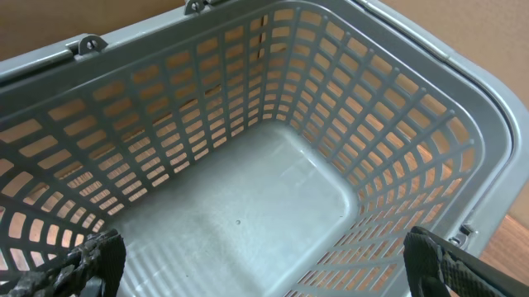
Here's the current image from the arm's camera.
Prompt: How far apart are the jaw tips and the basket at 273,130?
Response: I estimate 385 mm.

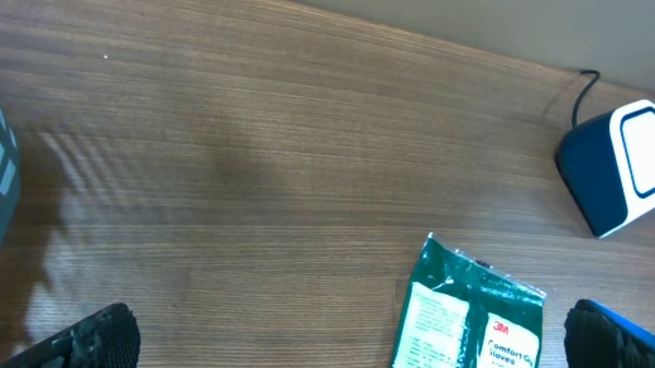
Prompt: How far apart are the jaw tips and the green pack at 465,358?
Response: I estimate 278 mm.

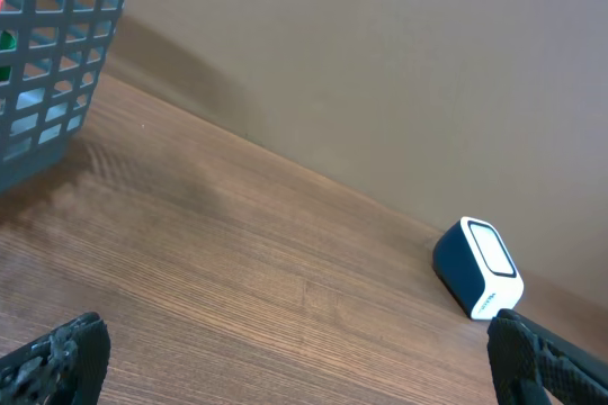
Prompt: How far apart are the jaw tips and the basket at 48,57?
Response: I estimate 264 mm.

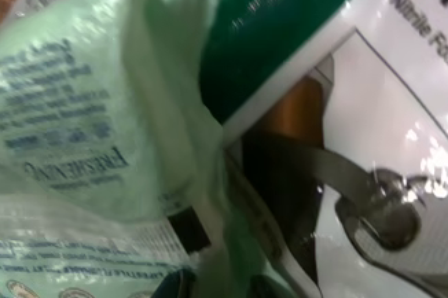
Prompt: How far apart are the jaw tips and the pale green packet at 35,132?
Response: I estimate 50 mm.

